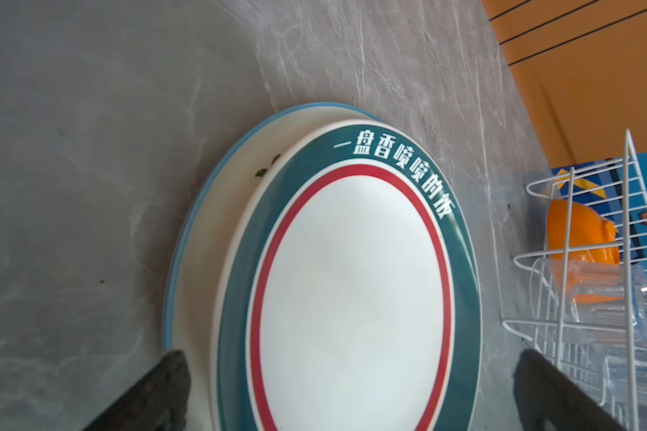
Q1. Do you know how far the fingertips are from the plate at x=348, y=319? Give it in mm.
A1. ~116 mm

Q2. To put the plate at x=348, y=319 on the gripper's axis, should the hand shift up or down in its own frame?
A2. down

